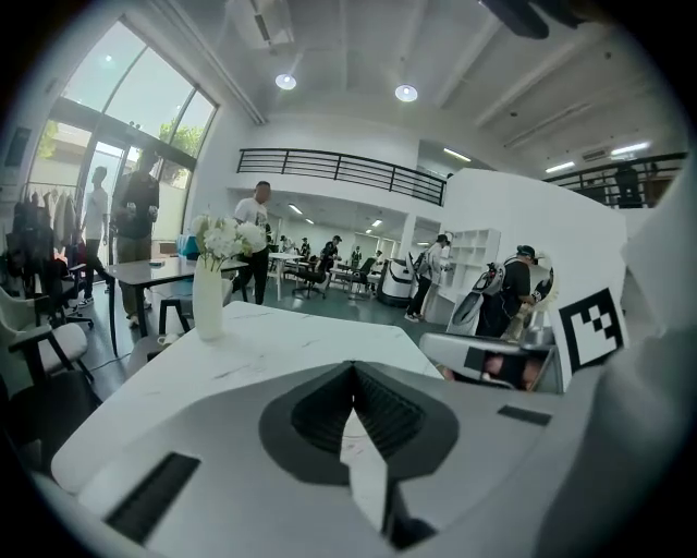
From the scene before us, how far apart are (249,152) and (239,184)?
1.135 meters

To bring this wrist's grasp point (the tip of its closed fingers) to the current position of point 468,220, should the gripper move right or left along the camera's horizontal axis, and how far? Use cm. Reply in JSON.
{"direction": "right", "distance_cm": 238.5}

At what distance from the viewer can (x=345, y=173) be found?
385.7 cm

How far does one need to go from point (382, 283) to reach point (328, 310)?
5.197 feet

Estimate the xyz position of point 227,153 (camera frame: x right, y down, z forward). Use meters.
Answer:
(-3.362, -3.539, 3.238)

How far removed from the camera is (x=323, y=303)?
289.4cm

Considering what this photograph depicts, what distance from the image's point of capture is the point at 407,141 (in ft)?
12.037

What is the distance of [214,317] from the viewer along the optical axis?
320 millimetres

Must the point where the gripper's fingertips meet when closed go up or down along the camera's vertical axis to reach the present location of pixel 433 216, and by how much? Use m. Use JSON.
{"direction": "up", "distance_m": 1.720}

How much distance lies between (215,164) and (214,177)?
13.80 inches

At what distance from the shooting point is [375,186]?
3788 mm

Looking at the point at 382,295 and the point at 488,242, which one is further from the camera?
the point at 382,295

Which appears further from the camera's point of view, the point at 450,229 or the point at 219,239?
the point at 450,229

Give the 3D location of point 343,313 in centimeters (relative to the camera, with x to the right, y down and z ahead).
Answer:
(-8.3, 52.9, 263.1)

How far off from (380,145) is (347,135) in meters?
0.945

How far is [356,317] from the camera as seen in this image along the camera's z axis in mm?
2573

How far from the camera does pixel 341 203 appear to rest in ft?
13.656

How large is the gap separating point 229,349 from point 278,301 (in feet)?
7.851

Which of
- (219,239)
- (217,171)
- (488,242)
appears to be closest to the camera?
(219,239)

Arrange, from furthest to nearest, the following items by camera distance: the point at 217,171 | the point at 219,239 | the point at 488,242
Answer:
the point at 217,171 > the point at 488,242 > the point at 219,239

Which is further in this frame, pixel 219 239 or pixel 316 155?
pixel 316 155

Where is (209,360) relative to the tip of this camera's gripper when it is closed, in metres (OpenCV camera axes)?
(-0.310, 0.119, 0.163)

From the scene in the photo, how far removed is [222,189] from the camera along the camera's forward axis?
3.604 meters

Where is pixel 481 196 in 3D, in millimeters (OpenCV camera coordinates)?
(2499, -1581, 2389)

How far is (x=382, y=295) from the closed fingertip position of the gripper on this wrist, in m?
3.591

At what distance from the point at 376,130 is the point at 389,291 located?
175.84 inches

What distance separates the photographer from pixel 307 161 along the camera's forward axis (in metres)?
3.809
